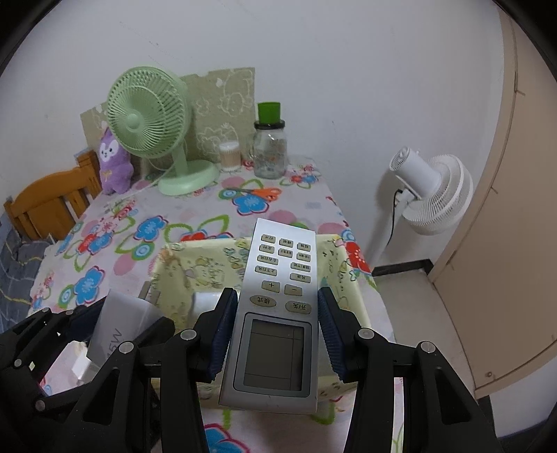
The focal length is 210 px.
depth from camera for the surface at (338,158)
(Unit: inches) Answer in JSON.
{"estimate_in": 24.9}

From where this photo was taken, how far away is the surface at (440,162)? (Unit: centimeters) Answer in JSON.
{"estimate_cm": 50.0}

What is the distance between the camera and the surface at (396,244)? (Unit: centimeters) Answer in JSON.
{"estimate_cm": 100.3}

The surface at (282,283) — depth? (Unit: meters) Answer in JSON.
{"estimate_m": 0.116}

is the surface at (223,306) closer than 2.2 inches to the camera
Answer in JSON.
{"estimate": false}

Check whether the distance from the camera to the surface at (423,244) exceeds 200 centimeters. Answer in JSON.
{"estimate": false}

